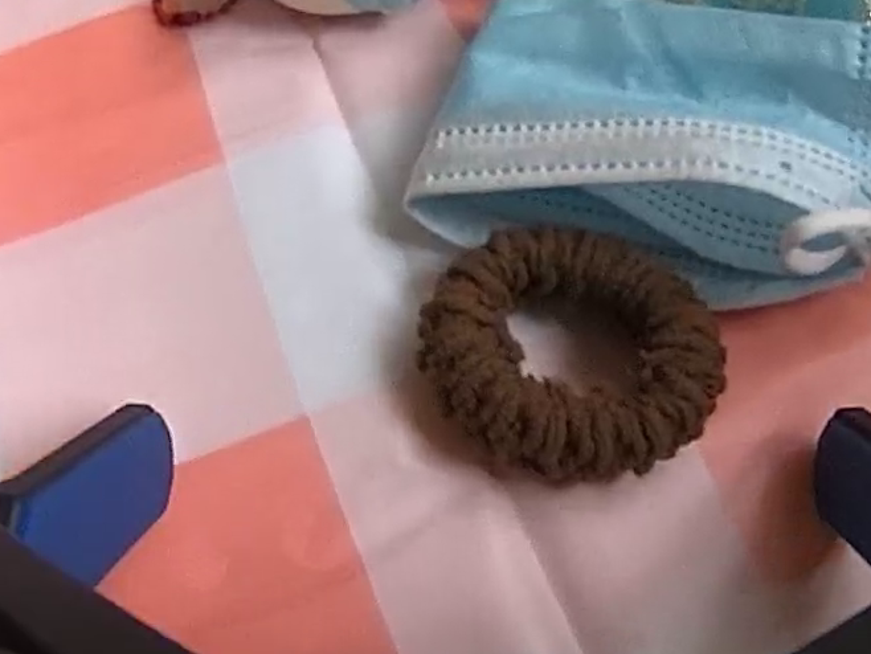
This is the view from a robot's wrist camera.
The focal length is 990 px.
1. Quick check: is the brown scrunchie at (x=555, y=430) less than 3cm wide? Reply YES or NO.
NO.
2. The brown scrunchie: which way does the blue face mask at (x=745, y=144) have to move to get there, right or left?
left
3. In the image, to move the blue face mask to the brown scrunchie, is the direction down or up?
down
